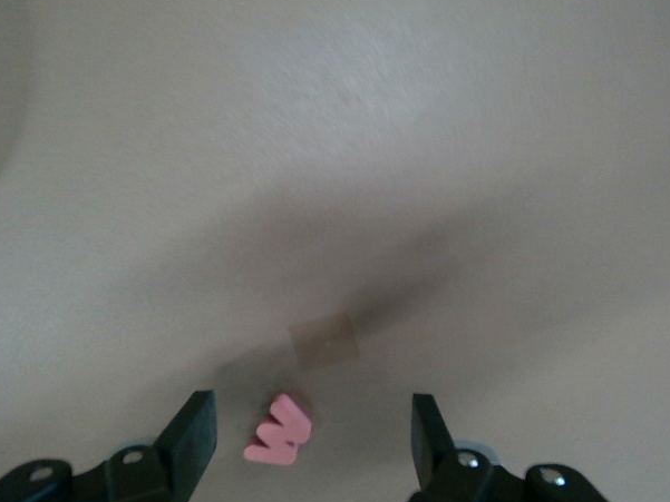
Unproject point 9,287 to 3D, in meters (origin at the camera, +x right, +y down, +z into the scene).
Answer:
(-0.156, 0.018, 0.209)

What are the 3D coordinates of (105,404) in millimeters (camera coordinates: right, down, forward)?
(-116, 77, 218)

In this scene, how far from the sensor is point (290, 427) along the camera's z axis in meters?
0.209

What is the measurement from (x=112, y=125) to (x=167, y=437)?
14.2 cm

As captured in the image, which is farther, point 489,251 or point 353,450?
point 353,450

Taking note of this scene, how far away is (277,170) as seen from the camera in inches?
7.68

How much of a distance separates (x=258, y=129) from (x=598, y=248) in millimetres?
164

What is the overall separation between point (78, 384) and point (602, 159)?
0.271 metres

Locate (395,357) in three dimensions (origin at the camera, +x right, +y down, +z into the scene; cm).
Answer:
(2.9, 5.2, 20.8)

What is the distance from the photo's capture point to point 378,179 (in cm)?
19.4

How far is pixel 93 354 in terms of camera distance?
0.213 m

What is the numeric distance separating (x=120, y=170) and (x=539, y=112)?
0.189 meters

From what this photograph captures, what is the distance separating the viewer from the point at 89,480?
0.353 ft

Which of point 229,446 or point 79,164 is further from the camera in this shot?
point 229,446

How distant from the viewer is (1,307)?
0.211m

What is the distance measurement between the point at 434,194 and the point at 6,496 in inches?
6.77

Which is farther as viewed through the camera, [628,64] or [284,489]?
[284,489]

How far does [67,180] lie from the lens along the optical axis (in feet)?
0.654

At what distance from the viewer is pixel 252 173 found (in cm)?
19.6

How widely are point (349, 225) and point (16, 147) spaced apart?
0.156m

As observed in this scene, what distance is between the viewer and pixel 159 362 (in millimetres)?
213
